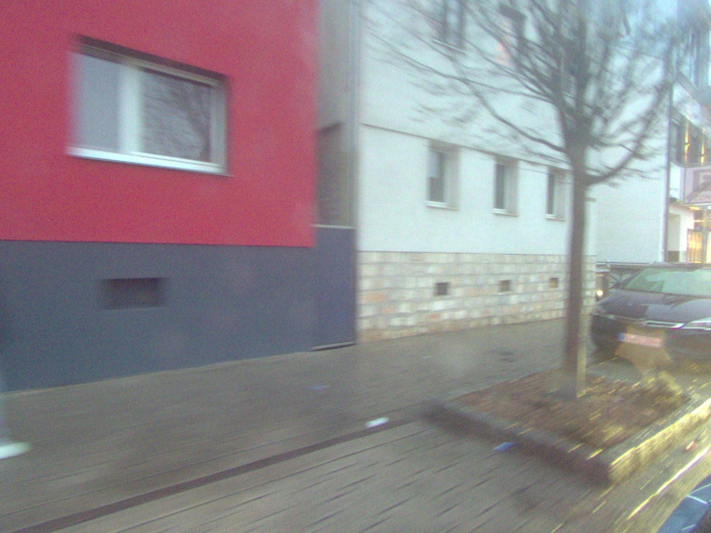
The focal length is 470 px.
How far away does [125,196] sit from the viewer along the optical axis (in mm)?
4947

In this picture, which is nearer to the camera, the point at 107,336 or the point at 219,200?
the point at 107,336

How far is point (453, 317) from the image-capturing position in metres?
8.90

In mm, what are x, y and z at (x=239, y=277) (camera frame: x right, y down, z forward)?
(-1503, 134, 5969)

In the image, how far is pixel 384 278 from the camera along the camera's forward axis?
7805mm

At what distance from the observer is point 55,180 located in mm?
4490

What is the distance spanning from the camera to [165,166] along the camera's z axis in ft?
17.2

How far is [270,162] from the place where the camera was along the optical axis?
6189 mm

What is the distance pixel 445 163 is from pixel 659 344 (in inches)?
177

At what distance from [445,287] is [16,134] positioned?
6920 millimetres

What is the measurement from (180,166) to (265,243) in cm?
147

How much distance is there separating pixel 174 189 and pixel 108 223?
838 mm

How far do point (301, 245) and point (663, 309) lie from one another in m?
5.09

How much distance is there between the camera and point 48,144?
4.44 meters

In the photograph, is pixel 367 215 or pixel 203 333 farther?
pixel 367 215

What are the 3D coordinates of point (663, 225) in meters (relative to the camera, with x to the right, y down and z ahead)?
(9.71, -1.25, 15.52)

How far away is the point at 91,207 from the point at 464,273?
652cm

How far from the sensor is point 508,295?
9.98m

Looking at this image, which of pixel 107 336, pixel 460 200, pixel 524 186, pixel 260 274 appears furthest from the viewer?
pixel 524 186

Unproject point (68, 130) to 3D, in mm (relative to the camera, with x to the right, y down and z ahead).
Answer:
(-2891, -1317, 4532)

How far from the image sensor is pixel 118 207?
4.90 meters

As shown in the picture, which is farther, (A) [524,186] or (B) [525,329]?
(A) [524,186]

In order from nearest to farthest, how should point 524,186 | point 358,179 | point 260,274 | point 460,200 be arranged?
point 260,274
point 358,179
point 460,200
point 524,186
